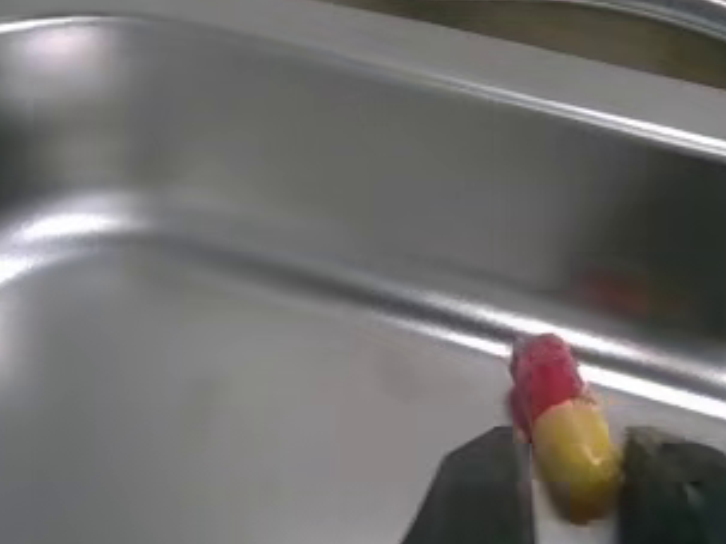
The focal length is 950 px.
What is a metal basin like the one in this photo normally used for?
A sink basin is normally used for washing things and holding water.
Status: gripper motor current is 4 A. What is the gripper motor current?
The gripper motor current is 4 A.
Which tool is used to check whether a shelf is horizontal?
A spirit level
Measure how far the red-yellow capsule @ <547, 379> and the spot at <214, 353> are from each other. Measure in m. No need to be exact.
around 0.04 m
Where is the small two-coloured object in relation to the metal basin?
Inside the basin, next to its side wall
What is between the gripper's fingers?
A small red and yellow object
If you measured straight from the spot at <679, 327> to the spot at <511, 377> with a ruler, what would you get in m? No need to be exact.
around 0.02 m
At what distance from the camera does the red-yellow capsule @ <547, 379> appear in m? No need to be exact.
around 0.10 m
